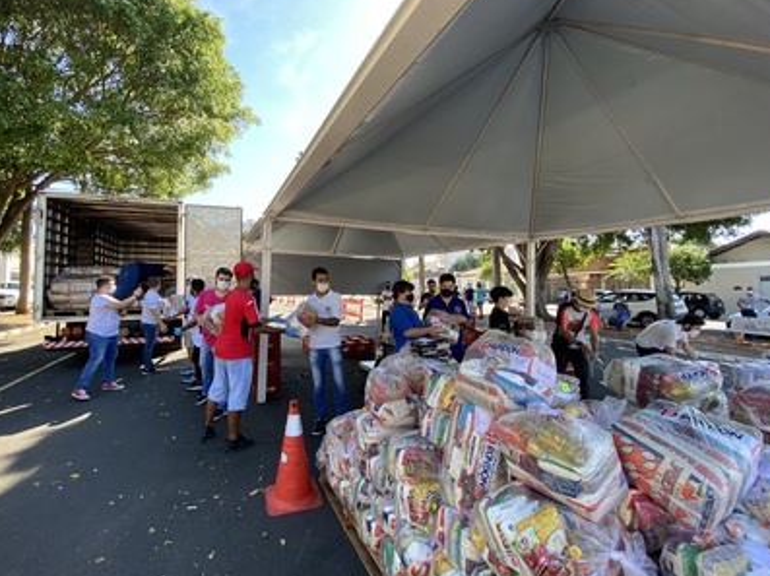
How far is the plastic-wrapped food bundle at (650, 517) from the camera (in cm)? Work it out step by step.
Endpoints: (621, 502), (667, 539)
Actual span ≈ 21.6 cm
Span in the image = √((667 − 621)² + (539 − 502)²) = 59 px
Focal length ≈ 400 px
Distance from the camera = focal length × actual span ÷ span in the image = 400 × 21.6 ÷ 59 = 146.4 cm
